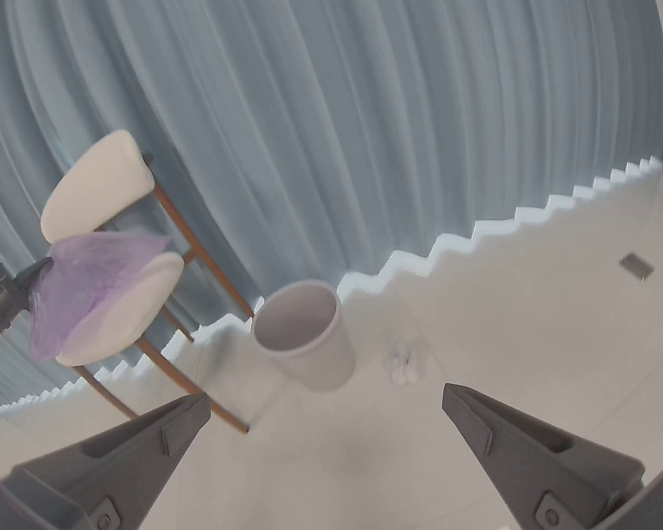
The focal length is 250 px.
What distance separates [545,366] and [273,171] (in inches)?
34.05

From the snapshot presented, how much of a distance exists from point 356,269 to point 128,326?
0.733 m

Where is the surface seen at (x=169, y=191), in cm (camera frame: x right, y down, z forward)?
(-47.0, -21.5, 64.7)

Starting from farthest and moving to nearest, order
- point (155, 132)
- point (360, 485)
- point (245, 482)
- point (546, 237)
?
point (546, 237), point (155, 132), point (245, 482), point (360, 485)

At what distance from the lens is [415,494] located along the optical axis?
38.9 centimetres

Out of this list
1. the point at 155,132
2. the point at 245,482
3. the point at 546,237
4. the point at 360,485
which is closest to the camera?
the point at 360,485

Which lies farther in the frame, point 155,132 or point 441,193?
point 441,193

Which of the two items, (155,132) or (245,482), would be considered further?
(155,132)

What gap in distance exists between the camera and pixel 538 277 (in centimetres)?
68.9

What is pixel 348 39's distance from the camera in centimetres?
53.5

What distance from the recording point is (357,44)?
21.27 inches

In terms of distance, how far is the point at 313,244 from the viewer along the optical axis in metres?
0.797

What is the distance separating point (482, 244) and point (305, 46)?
88.6 cm

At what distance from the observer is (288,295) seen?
2.244 ft

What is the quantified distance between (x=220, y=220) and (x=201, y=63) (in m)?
0.432

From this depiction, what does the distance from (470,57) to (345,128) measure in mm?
446

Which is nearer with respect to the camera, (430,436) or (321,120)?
(430,436)

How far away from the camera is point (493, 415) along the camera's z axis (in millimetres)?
64

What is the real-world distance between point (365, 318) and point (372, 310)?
40mm

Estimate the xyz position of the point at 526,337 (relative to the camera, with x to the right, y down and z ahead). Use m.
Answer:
(0.526, 0.194, 0.565)

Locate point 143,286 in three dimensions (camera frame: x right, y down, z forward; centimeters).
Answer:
(-41.7, 4.6, 48.2)

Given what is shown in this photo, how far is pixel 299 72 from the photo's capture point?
53.3 cm

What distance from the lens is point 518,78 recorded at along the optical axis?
23.89 inches
